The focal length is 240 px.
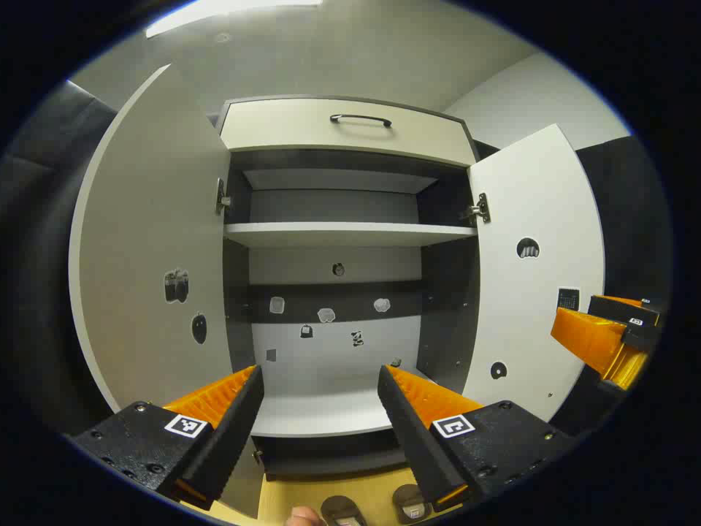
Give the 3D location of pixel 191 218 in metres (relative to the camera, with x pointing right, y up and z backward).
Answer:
(-0.189, 0.063, -0.229)

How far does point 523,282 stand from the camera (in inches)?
11.83

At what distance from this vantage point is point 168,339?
0.160 meters

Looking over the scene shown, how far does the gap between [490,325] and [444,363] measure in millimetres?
214

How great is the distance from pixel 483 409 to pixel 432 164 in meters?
0.475

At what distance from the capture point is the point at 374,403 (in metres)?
0.489

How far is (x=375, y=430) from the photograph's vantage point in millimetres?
393

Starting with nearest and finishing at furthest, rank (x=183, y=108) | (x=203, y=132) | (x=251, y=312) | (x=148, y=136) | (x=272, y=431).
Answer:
(x=148, y=136) < (x=183, y=108) < (x=203, y=132) < (x=272, y=431) < (x=251, y=312)

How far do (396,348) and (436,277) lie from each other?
26.3cm

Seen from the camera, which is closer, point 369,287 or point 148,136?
point 148,136

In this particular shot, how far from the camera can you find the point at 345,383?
23.37 inches

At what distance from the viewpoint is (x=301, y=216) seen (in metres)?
0.628

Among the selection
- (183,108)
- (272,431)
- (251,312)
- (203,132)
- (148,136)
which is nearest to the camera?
(148,136)

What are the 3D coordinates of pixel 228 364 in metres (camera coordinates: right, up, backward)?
(-0.194, -0.191, -0.310)

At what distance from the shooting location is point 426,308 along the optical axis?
63.3cm

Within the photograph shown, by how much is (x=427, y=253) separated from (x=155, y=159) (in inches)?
24.95

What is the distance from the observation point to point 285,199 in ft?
2.041

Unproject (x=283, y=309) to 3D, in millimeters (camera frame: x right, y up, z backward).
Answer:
(-179, -143, -601)

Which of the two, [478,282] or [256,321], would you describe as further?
[256,321]

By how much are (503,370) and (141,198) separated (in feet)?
1.844

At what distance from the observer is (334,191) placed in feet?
2.109

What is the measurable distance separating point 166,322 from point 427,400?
22.3 cm

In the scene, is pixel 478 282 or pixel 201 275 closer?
pixel 201 275
